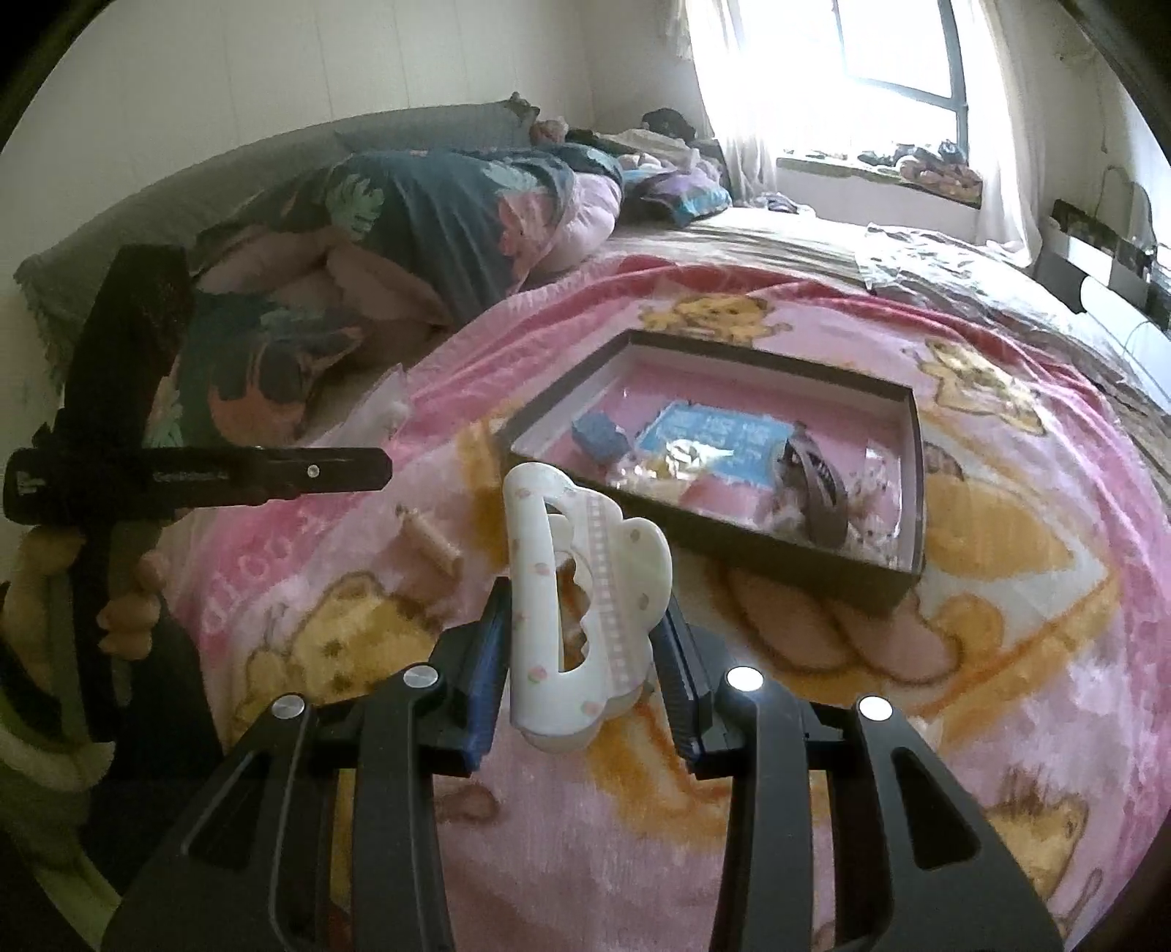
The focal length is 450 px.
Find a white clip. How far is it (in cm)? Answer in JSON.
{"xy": [620, 556], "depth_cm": 10.4}
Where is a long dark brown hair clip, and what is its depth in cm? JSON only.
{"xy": [798, 467], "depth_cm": 27.1}
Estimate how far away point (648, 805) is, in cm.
15.6
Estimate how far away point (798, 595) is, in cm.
23.5
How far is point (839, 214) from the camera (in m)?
1.97
